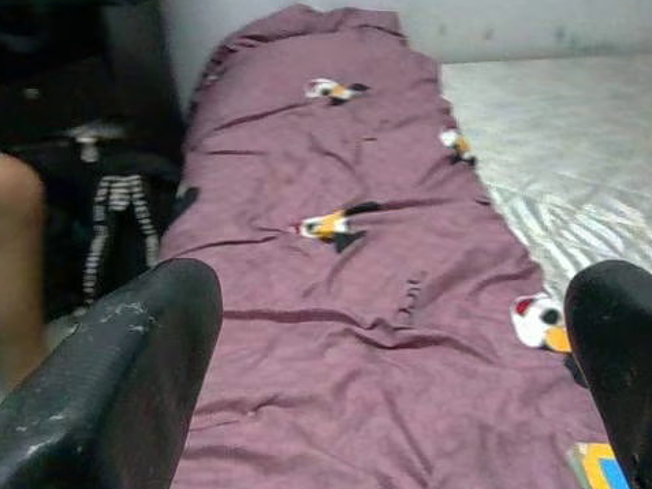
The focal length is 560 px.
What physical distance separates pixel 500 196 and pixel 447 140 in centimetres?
14.0

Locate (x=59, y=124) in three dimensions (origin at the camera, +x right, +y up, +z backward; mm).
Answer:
(-479, 215, -1035)

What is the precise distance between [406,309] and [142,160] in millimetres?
685

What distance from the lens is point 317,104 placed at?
1.040m

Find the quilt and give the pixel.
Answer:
[356,286]

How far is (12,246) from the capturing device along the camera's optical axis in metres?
0.858

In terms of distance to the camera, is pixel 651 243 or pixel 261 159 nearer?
pixel 651 243

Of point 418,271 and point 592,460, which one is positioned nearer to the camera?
point 592,460

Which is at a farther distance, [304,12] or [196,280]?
[304,12]

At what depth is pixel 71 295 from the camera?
3.655 ft

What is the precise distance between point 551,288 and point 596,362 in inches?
22.77

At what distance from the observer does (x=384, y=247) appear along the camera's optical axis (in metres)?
0.667

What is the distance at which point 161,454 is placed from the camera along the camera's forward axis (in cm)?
7.7

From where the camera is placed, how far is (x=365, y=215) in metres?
0.732

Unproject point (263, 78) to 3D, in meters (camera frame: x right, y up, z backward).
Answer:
(-0.122, 0.323, -1.099)

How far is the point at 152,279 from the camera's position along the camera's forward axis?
0.283 ft

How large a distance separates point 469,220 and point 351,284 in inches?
7.50

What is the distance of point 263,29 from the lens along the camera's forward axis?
123.0cm
